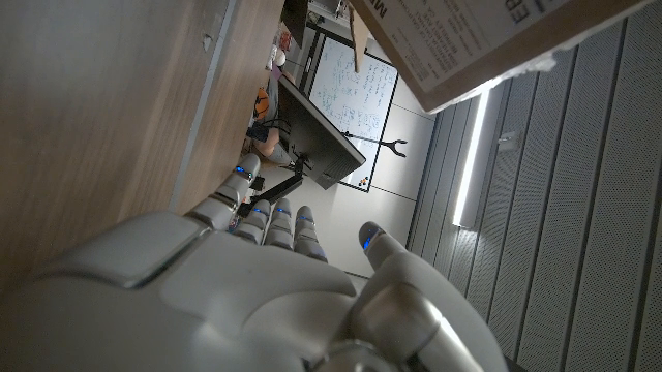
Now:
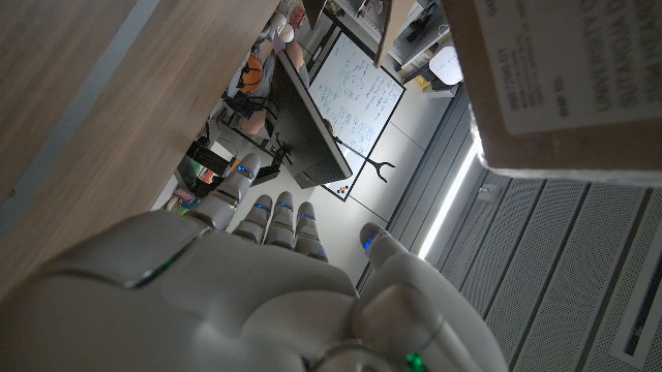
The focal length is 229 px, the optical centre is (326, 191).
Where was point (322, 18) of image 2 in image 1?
[306, 32]
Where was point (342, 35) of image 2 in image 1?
[328, 40]
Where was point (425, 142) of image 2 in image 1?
hidden
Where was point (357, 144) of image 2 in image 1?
[366, 134]
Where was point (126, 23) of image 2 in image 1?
[201, 98]
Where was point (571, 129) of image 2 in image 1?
[443, 83]
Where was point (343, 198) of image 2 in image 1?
[366, 190]
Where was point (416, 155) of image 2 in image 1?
[427, 128]
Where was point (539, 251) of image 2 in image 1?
[575, 183]
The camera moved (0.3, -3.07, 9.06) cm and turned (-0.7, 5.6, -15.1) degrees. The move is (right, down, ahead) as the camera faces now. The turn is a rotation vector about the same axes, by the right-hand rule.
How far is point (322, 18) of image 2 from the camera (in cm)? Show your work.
Match in image 1: (306, 32)
Lens distortion: small, but non-square pixels can throw off triangulation
Depth by eye ≈ 201.0 cm
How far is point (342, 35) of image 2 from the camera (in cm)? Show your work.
Match in image 1: (328, 40)
Lens distortion: small, but non-square pixels can throw off triangulation
Depth by eye ≈ 202.2 cm
